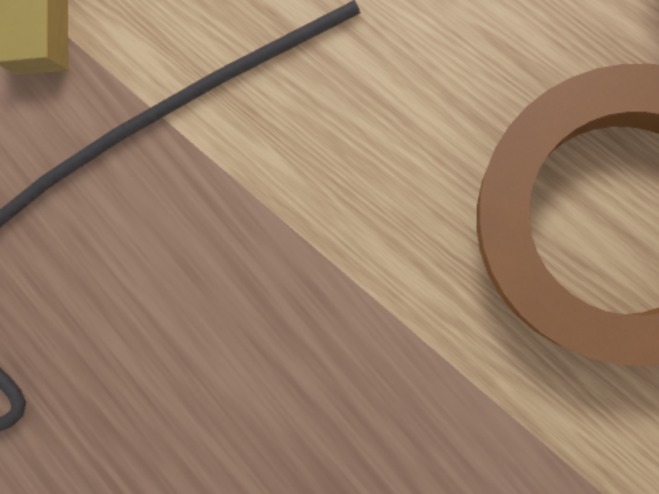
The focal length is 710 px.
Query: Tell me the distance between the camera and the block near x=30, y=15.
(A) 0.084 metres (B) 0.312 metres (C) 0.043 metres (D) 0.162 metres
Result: B
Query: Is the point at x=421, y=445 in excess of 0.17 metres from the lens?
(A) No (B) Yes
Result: B
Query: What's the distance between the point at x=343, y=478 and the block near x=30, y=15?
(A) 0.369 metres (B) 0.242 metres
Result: B
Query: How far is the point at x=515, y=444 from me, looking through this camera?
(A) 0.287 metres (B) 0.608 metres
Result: A
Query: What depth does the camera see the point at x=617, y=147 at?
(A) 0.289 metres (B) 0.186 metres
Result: A
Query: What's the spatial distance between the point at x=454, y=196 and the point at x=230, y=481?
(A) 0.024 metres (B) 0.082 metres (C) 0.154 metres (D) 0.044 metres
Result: C
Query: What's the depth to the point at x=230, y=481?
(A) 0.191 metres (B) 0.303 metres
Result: B
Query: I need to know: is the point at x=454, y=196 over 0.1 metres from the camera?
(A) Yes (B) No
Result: A
